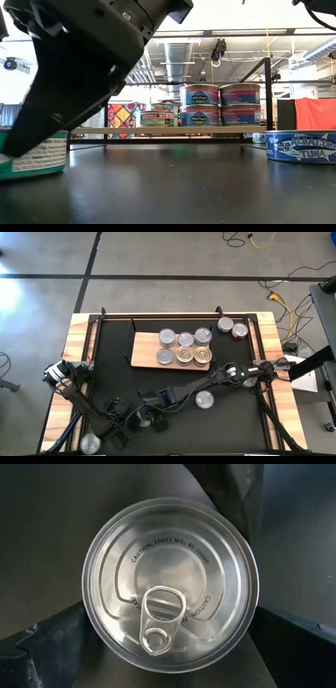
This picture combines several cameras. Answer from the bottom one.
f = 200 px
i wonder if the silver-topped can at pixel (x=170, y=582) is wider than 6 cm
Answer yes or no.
Yes
